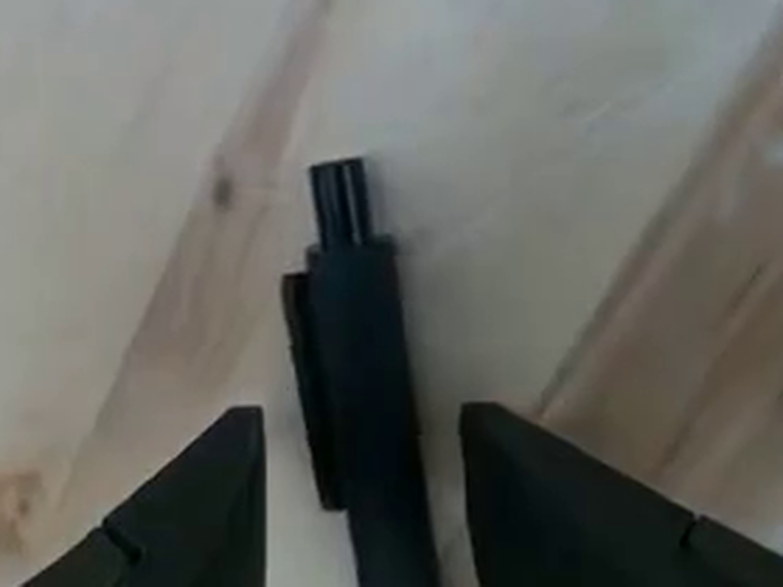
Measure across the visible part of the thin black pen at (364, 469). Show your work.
Physical span ≈ 1.3 cm
Edge pixels: (316, 476), (422, 462)
Span in pixels = √((422 - 316)² + (476 - 462)²) = 107 px
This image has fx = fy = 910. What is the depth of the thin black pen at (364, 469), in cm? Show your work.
Distance from the camera = focal length · physical span / span in pixels = 910 · 1.3 / 107 = 11.1 cm
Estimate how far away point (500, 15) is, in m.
0.10
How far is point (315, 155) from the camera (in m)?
0.11
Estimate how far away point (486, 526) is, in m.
0.10
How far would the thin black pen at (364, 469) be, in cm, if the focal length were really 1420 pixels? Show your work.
Distance from the camera = focal length · physical span / span in pixels = 1420 · 1.3 / 107 = 17.3 cm
